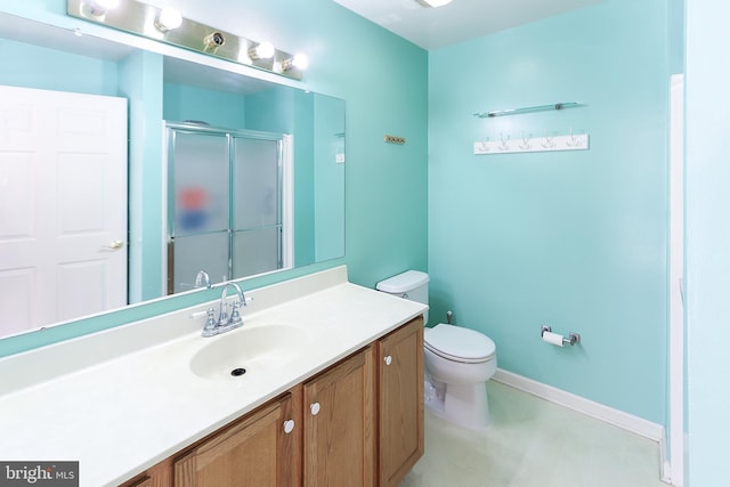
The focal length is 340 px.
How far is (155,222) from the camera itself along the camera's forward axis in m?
1.29

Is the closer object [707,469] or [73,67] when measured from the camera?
[707,469]

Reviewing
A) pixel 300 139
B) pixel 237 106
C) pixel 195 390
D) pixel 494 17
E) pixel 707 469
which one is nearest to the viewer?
pixel 707 469

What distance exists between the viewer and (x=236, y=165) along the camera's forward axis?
1521mm

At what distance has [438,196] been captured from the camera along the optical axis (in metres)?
2.71

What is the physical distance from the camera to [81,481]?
2.15 ft

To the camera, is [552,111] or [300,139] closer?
[300,139]

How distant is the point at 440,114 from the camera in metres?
2.62

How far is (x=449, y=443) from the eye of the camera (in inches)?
75.6

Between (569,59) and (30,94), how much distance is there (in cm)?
257

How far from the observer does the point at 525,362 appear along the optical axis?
238 centimetres

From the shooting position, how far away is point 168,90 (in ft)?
4.25

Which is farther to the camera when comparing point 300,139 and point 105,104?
point 300,139

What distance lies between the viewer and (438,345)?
2061mm

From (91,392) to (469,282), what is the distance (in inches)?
89.4

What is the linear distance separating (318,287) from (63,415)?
1.13m

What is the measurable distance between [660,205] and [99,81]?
2.61 metres

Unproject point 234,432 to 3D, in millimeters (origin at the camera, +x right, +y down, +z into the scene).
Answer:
(-339, 492, 886)

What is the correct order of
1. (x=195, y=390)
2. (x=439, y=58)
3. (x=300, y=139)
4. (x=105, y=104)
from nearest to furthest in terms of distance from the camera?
1. (x=195, y=390)
2. (x=105, y=104)
3. (x=300, y=139)
4. (x=439, y=58)

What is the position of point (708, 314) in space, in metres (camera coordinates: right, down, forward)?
(0.45, 0.09, 0.44)

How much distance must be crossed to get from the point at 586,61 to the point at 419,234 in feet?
4.91

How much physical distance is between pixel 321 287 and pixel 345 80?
120 centimetres

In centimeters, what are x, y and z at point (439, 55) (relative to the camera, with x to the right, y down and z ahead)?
(57, -143, 259)
